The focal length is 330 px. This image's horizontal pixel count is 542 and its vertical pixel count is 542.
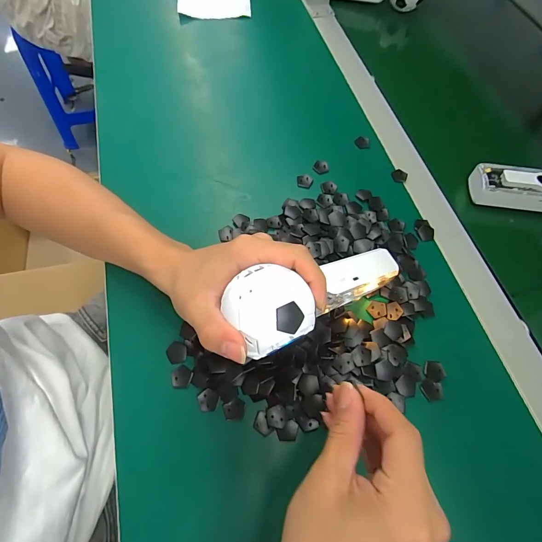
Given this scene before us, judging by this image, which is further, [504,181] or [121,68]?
[121,68]

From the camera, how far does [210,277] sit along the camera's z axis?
23.3cm

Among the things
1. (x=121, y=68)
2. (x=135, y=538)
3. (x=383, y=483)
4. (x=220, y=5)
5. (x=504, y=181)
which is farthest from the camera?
(x=220, y=5)

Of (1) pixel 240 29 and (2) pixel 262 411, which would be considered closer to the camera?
(2) pixel 262 411

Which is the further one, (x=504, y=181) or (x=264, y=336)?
(x=504, y=181)

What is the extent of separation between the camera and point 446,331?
31.6cm

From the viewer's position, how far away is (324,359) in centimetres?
29.0

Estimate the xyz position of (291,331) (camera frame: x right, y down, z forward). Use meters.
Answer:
(0.012, 0.037, 0.199)

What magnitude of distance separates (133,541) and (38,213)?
29.3 cm

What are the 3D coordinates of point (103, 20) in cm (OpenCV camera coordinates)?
(-27.1, -40.4, 52.7)

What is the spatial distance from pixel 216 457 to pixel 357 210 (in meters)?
0.283

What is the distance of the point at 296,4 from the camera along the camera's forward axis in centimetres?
54.7

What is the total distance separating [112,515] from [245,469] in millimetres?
226

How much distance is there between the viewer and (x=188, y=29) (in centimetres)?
51.7

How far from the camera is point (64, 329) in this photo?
0.465 m

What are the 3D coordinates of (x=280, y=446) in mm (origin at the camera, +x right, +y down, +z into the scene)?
(8, 145, 270)

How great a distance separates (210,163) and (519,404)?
39.7 centimetres

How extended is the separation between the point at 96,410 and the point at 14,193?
0.823 ft

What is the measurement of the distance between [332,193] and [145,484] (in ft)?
1.097

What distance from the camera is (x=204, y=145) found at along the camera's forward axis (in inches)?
16.34

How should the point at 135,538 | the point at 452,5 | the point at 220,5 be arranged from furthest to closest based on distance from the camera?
the point at 452,5 → the point at 220,5 → the point at 135,538

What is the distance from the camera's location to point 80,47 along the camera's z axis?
101.8 cm

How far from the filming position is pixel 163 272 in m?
0.265
